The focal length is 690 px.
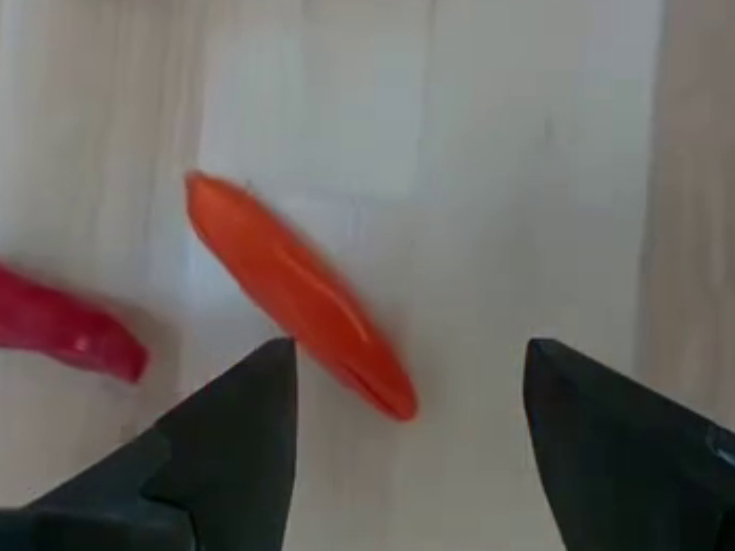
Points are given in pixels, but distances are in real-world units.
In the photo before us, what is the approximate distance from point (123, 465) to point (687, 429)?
0.059 m

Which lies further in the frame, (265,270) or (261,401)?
(265,270)

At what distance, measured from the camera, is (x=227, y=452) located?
70 millimetres

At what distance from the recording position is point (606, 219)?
13.1cm

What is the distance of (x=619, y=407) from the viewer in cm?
8.1

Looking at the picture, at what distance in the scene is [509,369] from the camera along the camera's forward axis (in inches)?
5.22

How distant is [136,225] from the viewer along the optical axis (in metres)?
0.135

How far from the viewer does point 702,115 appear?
0.130 metres

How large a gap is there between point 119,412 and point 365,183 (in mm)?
66

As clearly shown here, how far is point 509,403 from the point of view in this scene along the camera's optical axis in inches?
5.23

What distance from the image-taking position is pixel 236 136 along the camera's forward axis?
13.3cm

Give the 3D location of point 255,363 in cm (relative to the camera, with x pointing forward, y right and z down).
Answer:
(9.7, -1.6, 1.2)

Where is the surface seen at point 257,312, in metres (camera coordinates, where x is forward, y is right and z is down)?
(0.134, -0.022, 0.007)

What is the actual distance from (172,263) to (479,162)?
63 mm

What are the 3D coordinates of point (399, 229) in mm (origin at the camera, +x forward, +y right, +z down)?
(133, 6, -9)

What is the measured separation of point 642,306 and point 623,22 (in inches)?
2.13

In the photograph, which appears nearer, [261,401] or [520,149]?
[261,401]

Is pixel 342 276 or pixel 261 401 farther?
pixel 342 276

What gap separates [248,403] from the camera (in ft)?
0.269

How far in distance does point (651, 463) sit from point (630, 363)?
0.064 metres

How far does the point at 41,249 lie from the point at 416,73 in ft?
0.270
